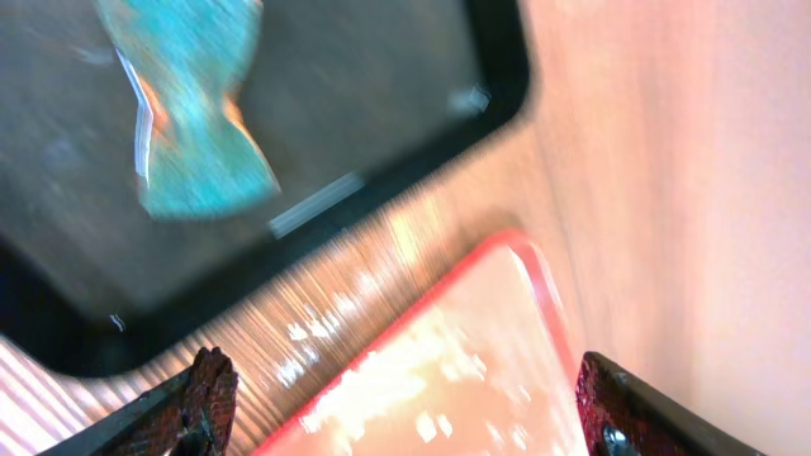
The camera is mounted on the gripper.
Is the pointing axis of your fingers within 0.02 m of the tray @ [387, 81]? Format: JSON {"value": false}
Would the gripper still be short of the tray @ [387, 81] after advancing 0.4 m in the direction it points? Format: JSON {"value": false}
